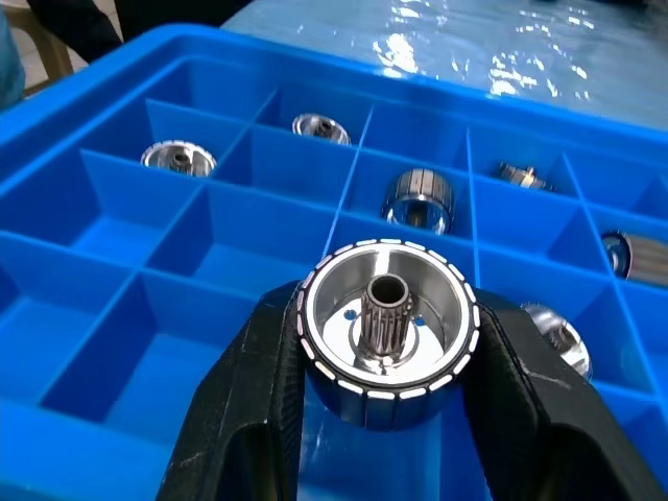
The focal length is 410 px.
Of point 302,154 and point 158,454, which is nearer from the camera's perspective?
point 158,454

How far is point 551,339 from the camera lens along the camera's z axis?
5.46 inches

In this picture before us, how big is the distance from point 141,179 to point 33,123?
4.0cm

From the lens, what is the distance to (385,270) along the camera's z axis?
93 mm

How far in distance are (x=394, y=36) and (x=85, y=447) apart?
47.7cm

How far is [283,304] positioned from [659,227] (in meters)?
0.197

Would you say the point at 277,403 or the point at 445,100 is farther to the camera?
the point at 445,100

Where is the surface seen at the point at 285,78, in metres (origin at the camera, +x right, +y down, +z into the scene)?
(-0.024, -0.097, 0.229)

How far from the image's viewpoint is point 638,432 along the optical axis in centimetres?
12.3

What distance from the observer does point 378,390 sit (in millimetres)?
69

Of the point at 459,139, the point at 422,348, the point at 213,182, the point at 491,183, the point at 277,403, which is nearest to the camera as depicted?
the point at 277,403

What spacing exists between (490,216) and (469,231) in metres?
0.035

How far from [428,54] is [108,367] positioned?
0.417 meters

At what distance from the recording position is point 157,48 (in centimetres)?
21.2

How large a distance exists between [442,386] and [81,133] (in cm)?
17.1

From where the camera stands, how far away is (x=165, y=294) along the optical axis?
0.128 meters

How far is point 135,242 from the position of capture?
177 millimetres

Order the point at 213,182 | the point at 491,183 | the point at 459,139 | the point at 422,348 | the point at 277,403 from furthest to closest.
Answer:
the point at 459,139 → the point at 491,183 → the point at 213,182 → the point at 422,348 → the point at 277,403

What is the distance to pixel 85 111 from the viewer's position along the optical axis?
0.170 meters

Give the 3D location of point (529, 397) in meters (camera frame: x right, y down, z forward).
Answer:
(0.030, 0.022, 0.060)

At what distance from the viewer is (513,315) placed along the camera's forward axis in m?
0.076

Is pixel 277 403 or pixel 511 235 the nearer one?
pixel 277 403

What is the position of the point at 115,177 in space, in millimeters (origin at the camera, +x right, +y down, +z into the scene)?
(-88, -30, 167)
